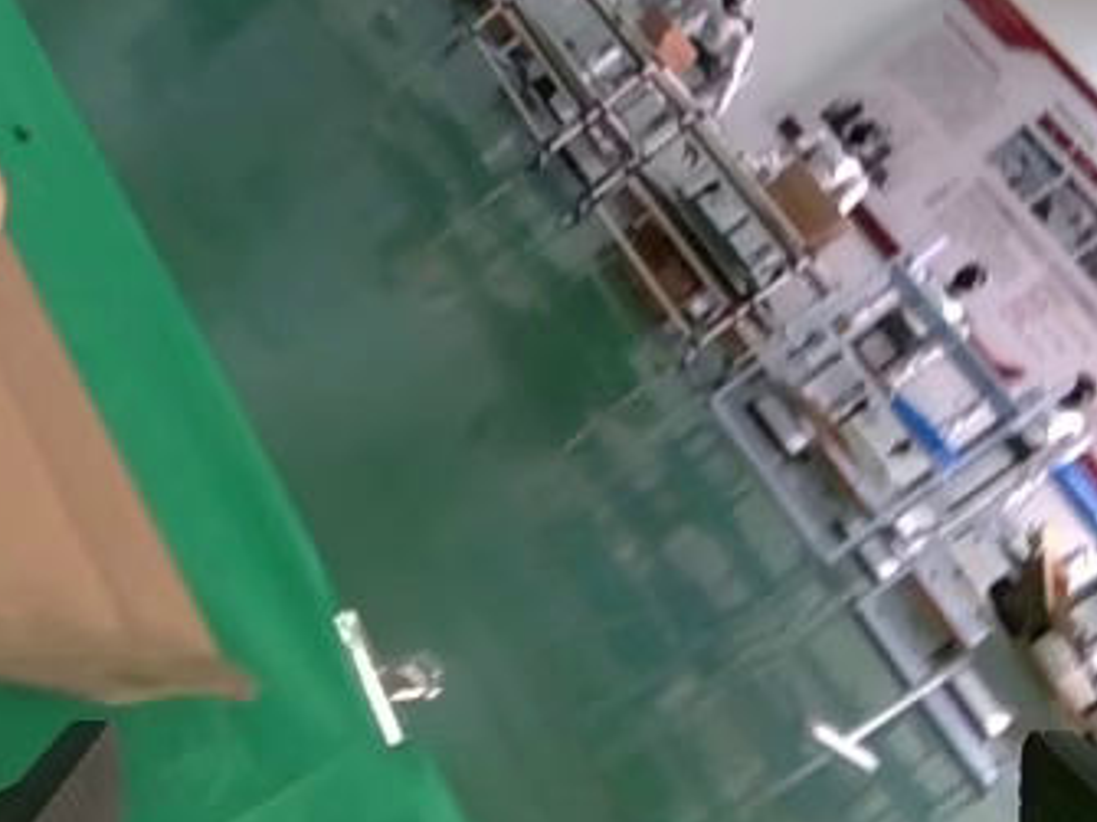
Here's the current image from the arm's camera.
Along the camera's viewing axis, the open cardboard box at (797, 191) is 4.719 meters out.
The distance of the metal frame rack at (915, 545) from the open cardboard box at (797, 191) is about 1.313 meters.
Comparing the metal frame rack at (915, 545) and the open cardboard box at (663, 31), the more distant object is the open cardboard box.
